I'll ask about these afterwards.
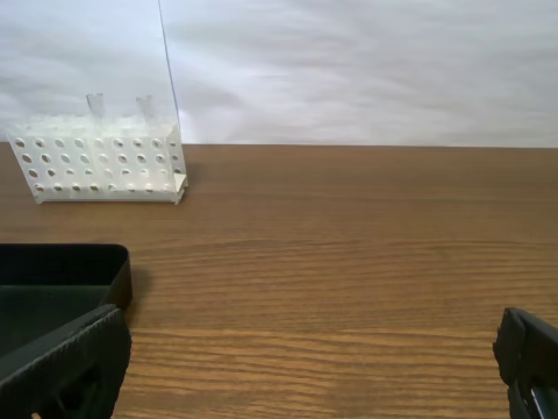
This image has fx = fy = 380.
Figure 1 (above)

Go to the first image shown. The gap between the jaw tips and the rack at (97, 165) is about 17 in.
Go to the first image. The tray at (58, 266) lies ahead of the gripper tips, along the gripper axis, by 7 in.
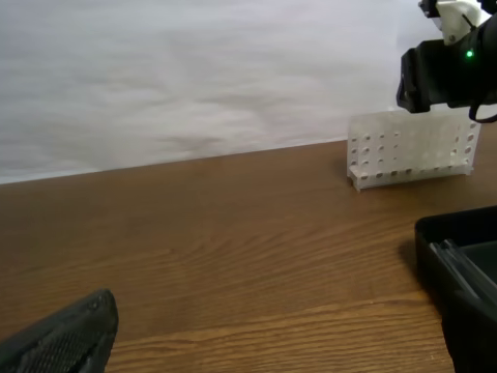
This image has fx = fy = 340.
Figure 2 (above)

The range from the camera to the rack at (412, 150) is 18 in.
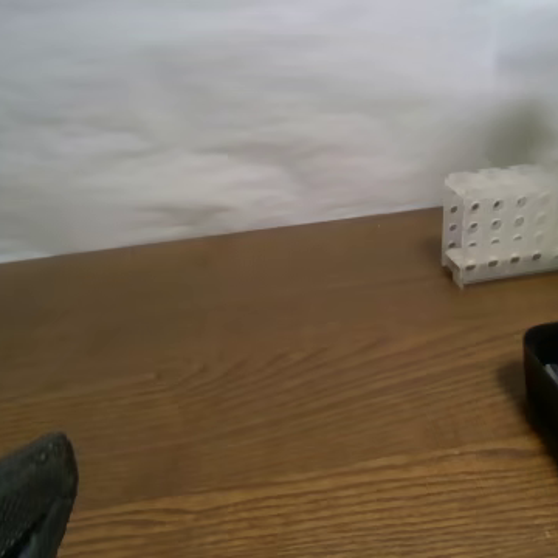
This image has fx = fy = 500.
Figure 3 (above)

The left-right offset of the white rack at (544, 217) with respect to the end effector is 8 in right.
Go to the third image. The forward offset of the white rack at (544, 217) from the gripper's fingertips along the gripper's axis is 15 in.
